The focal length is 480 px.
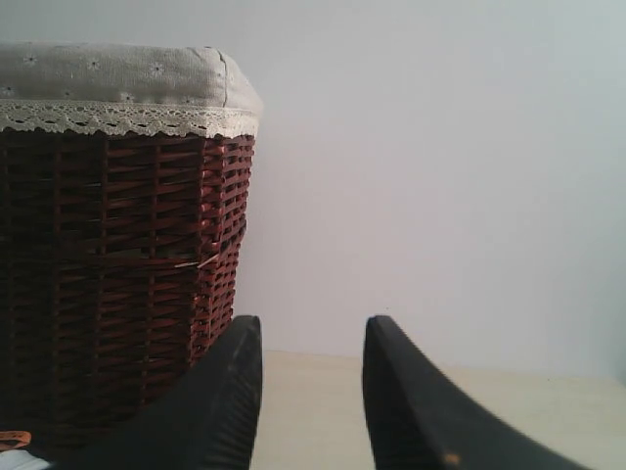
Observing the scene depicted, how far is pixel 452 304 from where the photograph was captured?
2.205 feet

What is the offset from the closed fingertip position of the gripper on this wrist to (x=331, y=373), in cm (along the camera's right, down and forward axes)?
(2.4, 17.4, 52.0)

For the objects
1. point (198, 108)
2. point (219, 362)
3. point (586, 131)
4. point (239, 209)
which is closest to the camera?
point (219, 362)

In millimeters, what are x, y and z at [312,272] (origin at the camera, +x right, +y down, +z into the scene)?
(1, 78, 668)

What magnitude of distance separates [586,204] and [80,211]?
598 mm

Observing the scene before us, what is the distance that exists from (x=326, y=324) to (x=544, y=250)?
1.025ft

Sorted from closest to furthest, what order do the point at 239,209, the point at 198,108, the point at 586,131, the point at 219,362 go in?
1. the point at 219,362
2. the point at 198,108
3. the point at 239,209
4. the point at 586,131

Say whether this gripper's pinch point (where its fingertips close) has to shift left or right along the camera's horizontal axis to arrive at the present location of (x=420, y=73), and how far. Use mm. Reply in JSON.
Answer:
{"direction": "right", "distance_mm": 134}

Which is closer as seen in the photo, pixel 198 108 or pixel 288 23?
pixel 198 108

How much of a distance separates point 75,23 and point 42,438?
0.471 m

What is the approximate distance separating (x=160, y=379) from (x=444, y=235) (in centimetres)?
40.0

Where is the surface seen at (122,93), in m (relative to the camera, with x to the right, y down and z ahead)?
(-0.133, -0.086, 0.342)

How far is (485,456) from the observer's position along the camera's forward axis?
0.208 feet

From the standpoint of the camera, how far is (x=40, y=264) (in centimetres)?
40.0

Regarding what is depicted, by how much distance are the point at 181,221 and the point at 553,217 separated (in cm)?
49.1

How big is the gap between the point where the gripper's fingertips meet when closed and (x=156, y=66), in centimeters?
27.2

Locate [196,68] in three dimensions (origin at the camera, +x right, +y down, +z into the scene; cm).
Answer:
(-7.8, -10.0, 32.9)

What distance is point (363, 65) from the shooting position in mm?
606

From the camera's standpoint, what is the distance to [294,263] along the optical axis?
66.5cm

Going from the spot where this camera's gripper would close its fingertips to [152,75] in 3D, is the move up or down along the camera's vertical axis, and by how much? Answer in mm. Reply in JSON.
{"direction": "up", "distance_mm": 130}

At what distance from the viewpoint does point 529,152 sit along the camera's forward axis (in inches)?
24.57

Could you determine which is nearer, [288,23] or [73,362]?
[73,362]

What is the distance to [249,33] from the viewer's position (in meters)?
0.601

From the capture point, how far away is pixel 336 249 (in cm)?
65.9

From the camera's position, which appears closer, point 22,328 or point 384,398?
point 384,398

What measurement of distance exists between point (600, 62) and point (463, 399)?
2.141ft

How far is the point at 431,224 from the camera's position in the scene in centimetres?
64.8
